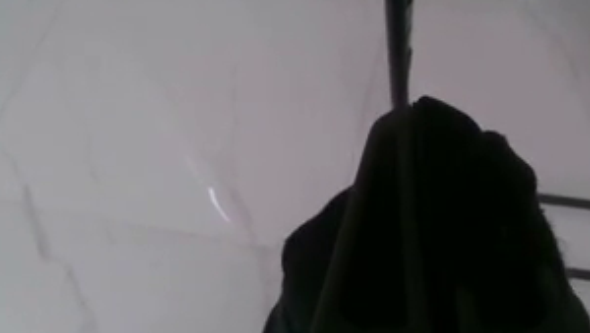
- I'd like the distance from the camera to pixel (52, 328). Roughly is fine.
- Around 1.2 metres
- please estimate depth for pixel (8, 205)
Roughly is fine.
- Around 1.4 metres
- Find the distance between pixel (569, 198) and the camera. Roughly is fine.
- Around 1.2 metres
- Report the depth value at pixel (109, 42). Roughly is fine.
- Around 1.5 metres
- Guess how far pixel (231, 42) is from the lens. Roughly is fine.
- Around 1.4 metres
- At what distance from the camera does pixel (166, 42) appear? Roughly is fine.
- Around 1.5 metres
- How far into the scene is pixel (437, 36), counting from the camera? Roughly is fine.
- Around 1.4 metres
